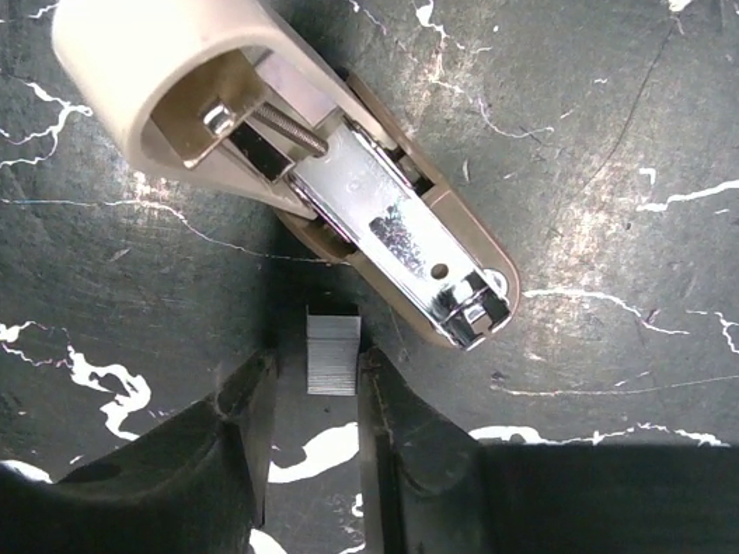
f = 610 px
Prompt: How far does the spot at pixel <638, 546> lie from the point of view of this shot?
Response: approximately 31 millimetres

Prompt: Estimate the camera's range to the spot at pixel <170, 233>.
Response: approximately 137 millimetres

Prompt: Tell me the distance from the viewpoint to the spot at pixel <614, 79>.
Response: approximately 131 millimetres

Prompt: What's the distance between the spot at pixel <525, 157> and the spot at pixel <638, 546>?
Response: approximately 114 millimetres

Prompt: Camera-wise, the spot at pixel <492, 377> or the spot at pixel <525, 157>, which is closer?
Response: the spot at pixel <525, 157>

Prompt: Is the spot at pixel <201, 192> in front of the spot at pixel <59, 469>, as seen from the camera? True or false?
Response: true

